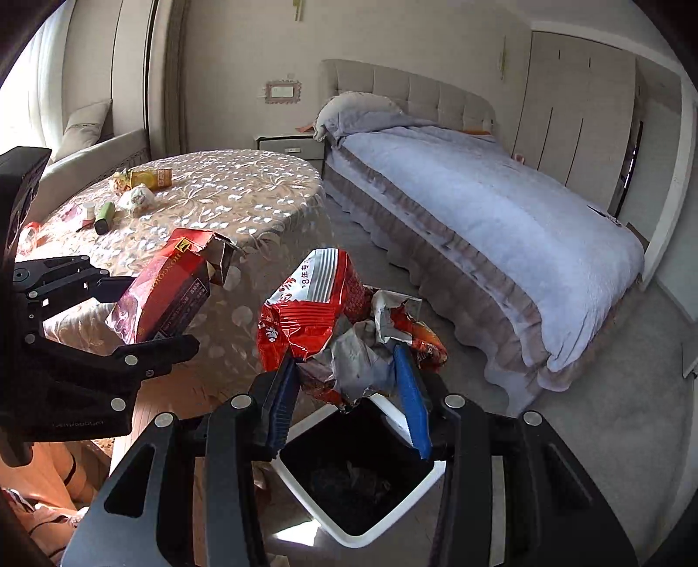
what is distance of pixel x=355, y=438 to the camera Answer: 20.4 in.
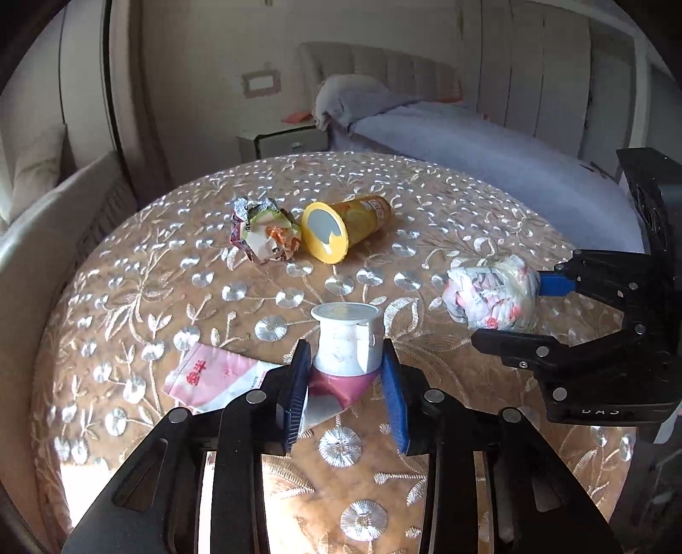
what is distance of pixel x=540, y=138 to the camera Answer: 81.6 in.
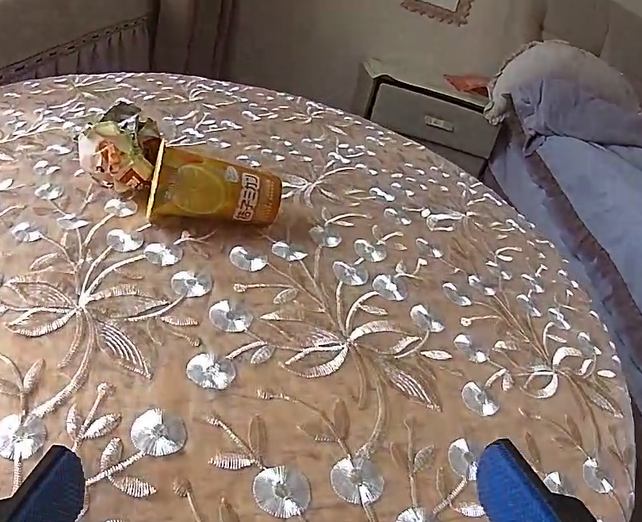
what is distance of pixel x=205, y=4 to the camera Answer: 52.5 in.
